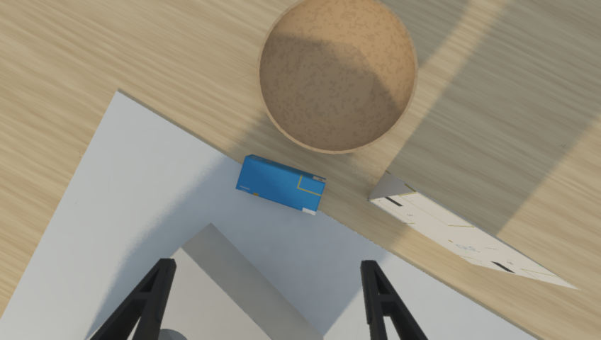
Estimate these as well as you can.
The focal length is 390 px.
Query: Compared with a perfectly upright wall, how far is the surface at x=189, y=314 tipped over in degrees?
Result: 90
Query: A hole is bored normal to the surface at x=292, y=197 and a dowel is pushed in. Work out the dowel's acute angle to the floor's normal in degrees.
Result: 0
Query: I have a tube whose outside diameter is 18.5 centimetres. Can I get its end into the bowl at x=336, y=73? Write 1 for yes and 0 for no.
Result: 0
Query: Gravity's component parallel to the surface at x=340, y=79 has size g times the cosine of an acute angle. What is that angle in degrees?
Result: 90
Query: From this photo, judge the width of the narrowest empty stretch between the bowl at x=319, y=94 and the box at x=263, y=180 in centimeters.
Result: 1.8
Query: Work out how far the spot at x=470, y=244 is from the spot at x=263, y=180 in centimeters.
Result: 11.9
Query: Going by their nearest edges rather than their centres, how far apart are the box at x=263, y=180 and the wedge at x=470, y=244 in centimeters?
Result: 3.0
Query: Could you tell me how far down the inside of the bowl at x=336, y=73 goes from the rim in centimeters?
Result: 2.9
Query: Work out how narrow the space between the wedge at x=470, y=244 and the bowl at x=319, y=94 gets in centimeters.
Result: 2.1
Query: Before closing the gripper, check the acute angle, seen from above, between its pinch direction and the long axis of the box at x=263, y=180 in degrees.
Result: 17
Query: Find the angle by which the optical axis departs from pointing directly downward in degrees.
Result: 7
